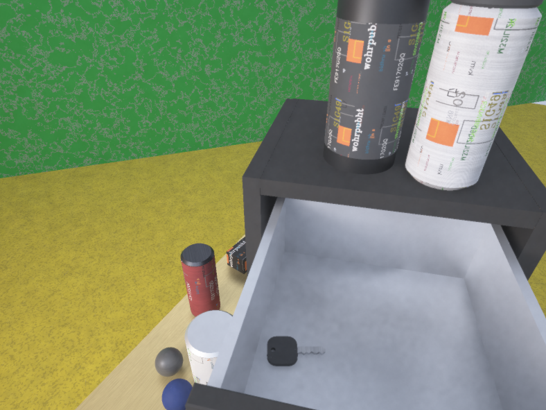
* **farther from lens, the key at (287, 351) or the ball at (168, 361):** The ball
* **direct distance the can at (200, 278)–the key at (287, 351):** 29.5 centimeters
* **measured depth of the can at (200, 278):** 56.4 centimeters
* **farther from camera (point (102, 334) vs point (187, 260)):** Point (102, 334)
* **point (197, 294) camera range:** 58.4 centimeters
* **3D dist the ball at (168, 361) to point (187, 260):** 14.6 centimeters
